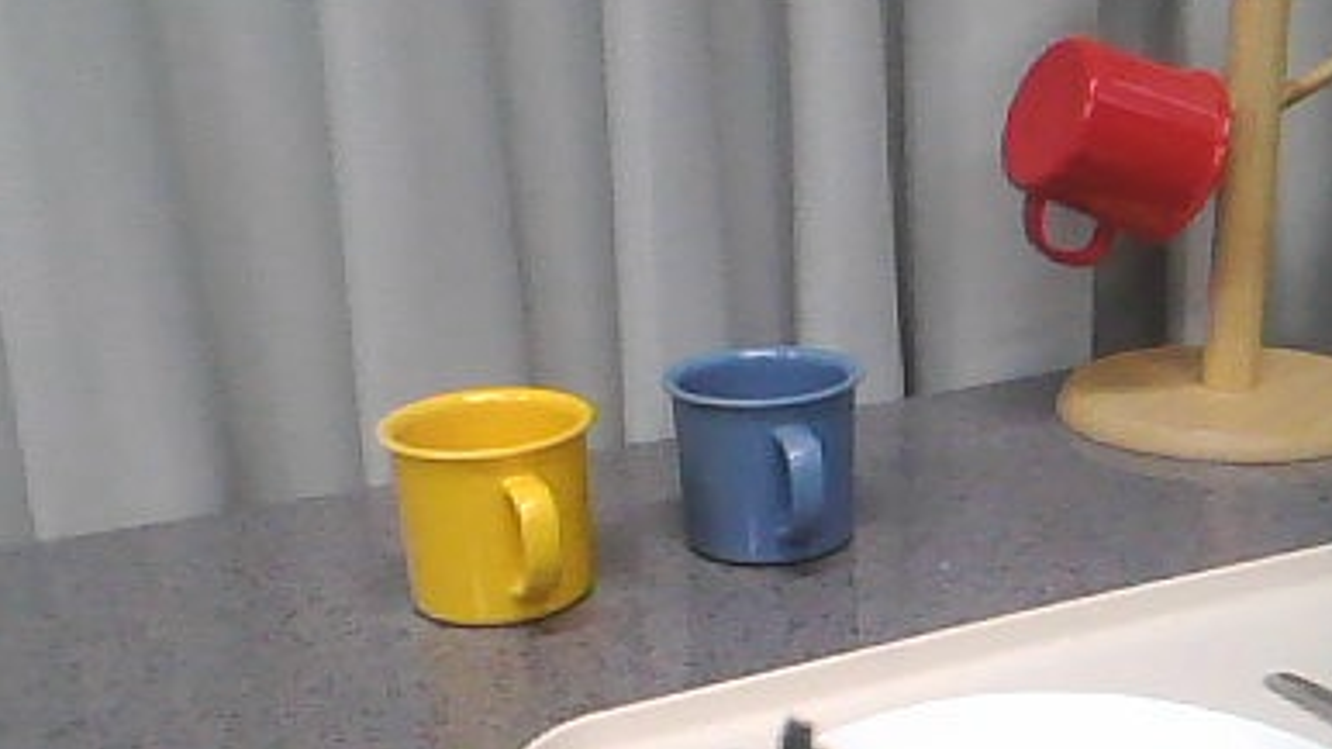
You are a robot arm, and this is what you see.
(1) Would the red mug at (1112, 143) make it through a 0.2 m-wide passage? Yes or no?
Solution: yes
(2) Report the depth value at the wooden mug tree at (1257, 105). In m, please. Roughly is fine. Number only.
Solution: 0.73
